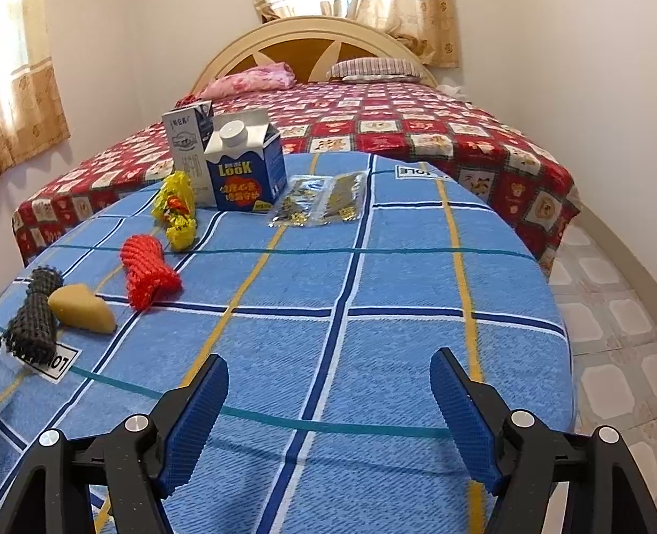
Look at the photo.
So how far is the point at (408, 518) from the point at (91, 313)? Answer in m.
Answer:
Roughly 0.243 m in a straight line.
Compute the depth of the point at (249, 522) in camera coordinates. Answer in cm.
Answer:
I'd estimate 10.0 cm.
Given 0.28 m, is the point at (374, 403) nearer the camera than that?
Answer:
yes
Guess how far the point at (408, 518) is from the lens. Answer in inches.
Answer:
Its depth is about 3.8 in.
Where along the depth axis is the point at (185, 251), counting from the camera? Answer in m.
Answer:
That's 0.304 m.
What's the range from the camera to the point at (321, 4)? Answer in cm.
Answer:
Close to 188.4 cm.
